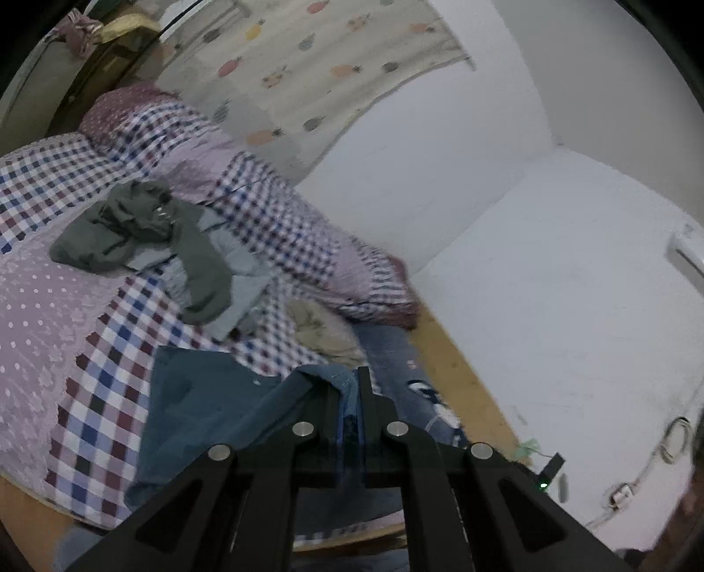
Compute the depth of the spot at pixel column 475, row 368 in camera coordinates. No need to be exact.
Depth: 1338 mm.
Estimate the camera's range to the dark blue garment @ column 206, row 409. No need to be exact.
That's 411 mm.
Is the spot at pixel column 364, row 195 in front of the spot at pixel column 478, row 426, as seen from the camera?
No
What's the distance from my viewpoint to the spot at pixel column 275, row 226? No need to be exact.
The spot at pixel column 275, row 226 sits about 1014 mm away.
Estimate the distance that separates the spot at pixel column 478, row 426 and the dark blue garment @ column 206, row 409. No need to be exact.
Approximately 1192 mm.
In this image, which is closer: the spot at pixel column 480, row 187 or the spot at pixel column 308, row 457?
The spot at pixel column 308, row 457 is the nearer one.
